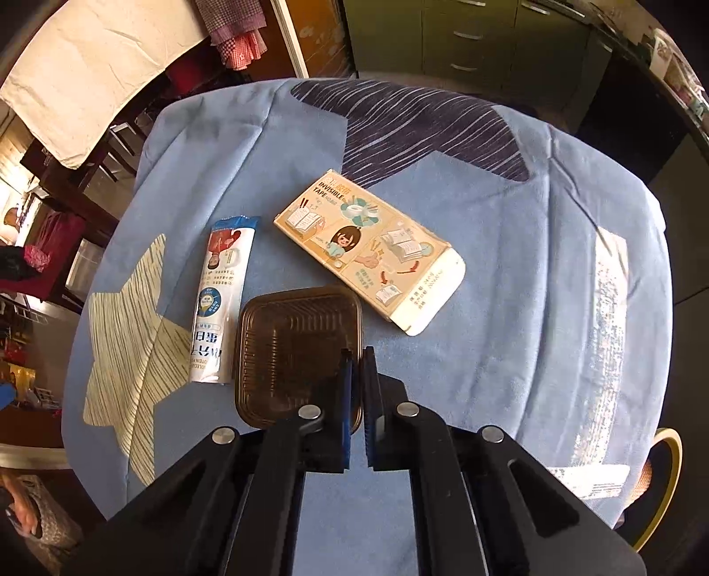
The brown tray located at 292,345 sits 14 cm from the camera.
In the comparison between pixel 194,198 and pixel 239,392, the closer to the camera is pixel 239,392.
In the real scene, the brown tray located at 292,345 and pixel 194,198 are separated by 19 cm, point to point.
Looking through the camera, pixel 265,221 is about 20 cm away.
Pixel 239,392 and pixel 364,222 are 12 cm apart.
